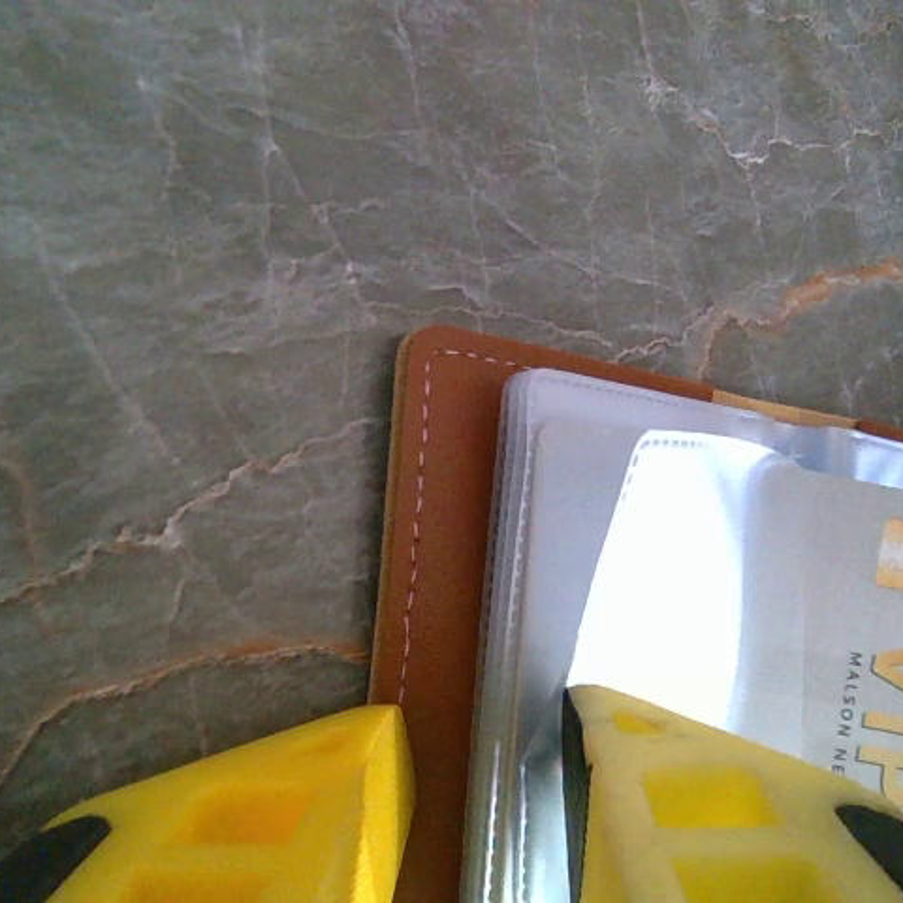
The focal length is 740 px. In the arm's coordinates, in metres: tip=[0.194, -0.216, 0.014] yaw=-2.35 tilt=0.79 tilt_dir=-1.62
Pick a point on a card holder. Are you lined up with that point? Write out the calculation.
Card holder: at (439, 567)
Going straight down, the gripper lands at: (485, 727)
Offset right in the picture ≈ -0.004 m
Offset up in the picture ≈ 0.020 m
Picture right, in the arm's axes = (cos(yaw), sin(yaw)) = (cos(-2.35), sin(-2.35)) = (-0.703, -0.711)
Picture up, in the arm's axes = (-sin(yaw), cos(yaw)) = (0.711, -0.703)
Move = offset right · picture right + offset up · picture up = -0.004 · (-0.703, -0.711) + 0.020 · (0.711, -0.703) = (0.017, -0.011) m
Goal = tip + move = (0.194, -0.216) + (0.017, -0.011) = (0.211, -0.227) m
Distance to move = √(0.017² + (-0.011)²) = 0.02025 m
Lined up (within 0.02 m)? 0.02025 ≥ 0.02, so no
